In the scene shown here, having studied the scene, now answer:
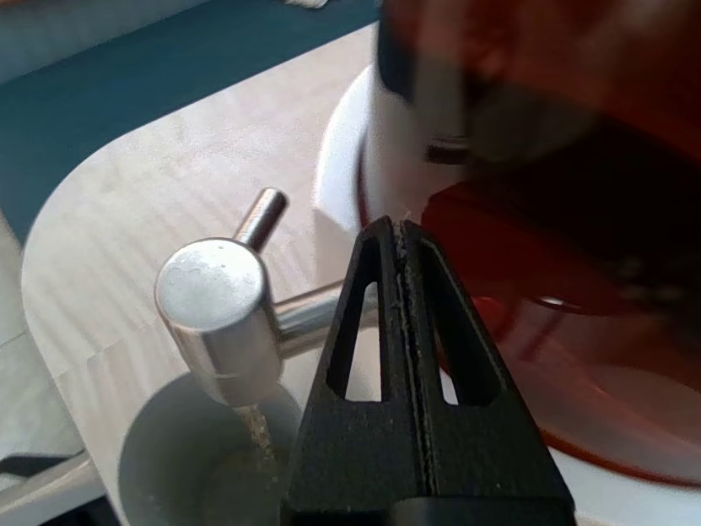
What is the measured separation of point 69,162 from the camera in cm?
87.2

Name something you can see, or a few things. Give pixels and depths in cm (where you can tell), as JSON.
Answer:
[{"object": "cup", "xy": [184, 469]}, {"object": "thin brown trickle", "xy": [260, 430]}, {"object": "tap", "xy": [216, 311], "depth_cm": 11.1}]

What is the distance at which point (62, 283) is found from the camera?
408 millimetres

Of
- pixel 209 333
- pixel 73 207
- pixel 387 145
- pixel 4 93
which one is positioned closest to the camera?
pixel 209 333

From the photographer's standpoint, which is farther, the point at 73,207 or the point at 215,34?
the point at 215,34

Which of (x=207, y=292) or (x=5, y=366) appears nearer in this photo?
(x=207, y=292)

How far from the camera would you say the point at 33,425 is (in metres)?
1.110

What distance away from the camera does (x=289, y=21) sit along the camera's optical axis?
3.594ft

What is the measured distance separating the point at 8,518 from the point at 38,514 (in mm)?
39

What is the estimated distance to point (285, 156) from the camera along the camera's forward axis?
47.7 centimetres

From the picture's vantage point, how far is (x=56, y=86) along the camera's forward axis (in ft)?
3.213

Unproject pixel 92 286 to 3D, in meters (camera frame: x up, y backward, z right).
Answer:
(-0.018, -0.406, -0.196)

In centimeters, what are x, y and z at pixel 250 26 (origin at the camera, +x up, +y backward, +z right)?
(47.7, -108.3, -20.2)

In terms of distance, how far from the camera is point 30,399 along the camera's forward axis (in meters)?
1.140

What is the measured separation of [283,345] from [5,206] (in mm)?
875

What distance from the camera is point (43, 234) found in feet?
1.414

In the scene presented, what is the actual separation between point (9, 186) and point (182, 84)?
1.120 feet

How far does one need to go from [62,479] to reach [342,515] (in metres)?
0.926
